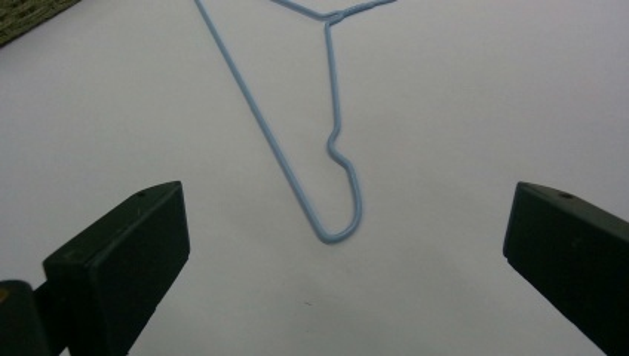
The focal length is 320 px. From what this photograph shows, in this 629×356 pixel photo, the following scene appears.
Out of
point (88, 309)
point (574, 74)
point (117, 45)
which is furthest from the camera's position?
point (117, 45)

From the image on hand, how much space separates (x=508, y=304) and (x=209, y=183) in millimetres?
199

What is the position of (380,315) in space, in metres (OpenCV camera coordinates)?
(0.036, 0.075, 0.176)

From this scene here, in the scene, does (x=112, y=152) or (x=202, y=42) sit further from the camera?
(x=202, y=42)

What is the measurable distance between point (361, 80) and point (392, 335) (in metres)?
0.191

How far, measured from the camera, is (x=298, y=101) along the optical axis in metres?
0.263

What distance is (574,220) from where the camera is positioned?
71mm

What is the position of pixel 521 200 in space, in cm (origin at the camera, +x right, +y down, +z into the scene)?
(5.6, 0.6, 8.6)

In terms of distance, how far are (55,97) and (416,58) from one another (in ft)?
1.063

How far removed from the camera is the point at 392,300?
0.588 feet

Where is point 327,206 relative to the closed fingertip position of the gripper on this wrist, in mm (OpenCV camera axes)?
(0, 13, 101)

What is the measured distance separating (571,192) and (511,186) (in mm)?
35

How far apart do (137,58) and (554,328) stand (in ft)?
1.248

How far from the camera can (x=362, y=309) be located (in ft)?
0.587

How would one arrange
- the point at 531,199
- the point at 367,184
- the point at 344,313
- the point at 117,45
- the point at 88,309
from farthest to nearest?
the point at 117,45 → the point at 367,184 → the point at 344,313 → the point at 531,199 → the point at 88,309

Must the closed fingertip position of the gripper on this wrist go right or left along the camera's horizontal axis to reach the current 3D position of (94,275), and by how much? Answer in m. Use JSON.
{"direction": "left", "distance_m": 0.047}

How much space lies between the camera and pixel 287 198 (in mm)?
219

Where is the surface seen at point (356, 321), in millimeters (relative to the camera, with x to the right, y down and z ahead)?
(23, 79, 176)

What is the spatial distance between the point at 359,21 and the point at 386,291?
0.248 metres

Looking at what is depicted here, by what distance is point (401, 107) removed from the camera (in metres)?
0.249

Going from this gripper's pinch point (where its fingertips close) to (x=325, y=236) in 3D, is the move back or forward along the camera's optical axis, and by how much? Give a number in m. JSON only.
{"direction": "forward", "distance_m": 0.090}

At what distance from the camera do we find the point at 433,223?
19.9 centimetres

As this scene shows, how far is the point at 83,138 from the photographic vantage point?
0.263 metres

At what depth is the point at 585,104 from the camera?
23.3 centimetres

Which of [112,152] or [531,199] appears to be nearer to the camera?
[531,199]

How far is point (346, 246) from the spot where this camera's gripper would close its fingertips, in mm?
93

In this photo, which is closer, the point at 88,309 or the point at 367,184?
the point at 88,309
